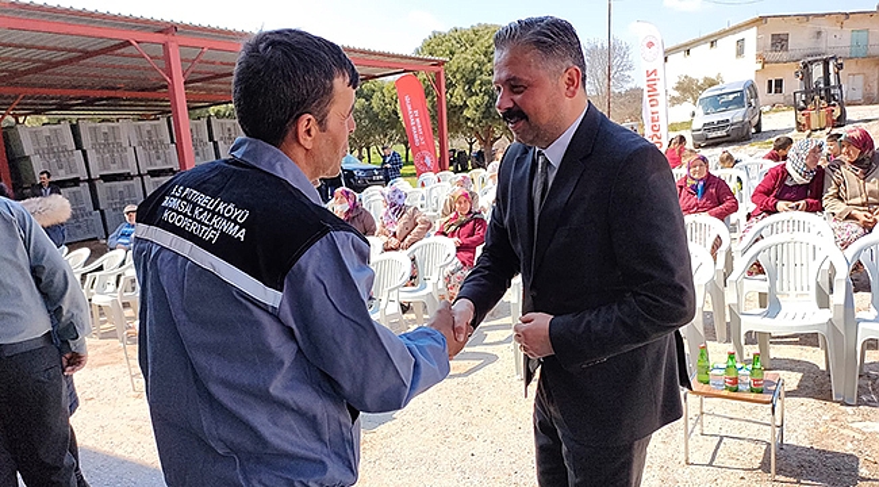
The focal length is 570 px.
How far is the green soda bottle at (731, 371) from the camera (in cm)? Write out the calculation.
Endpoints: (731, 350), (731, 391)
Physical span ~ 21.6 cm
Span in the image = 391 - 350 = 41 px
Distance from the camera = focal length * physical span / span in the image = 570 * 21.6 / 41 = 300.3 cm
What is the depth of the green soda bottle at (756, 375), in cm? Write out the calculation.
Endpoints: (757, 351), (756, 393)
Physical span ~ 21.4 cm
Span in the image = sqrt((757 - 756)**2 + (393 - 351)**2) = 42 px
Distance from the camera = focal length * physical span / span in the image = 570 * 21.4 / 42 = 290.4 cm
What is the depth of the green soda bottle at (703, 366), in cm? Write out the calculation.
Endpoints: (704, 344), (703, 384)
Physical span ~ 22.1 cm
Span in the image = sqrt((704 - 703)**2 + (384 - 344)**2) = 40 px
Distance from the camera = focal length * physical span / span in the image = 570 * 22.1 / 40 = 314.9 cm
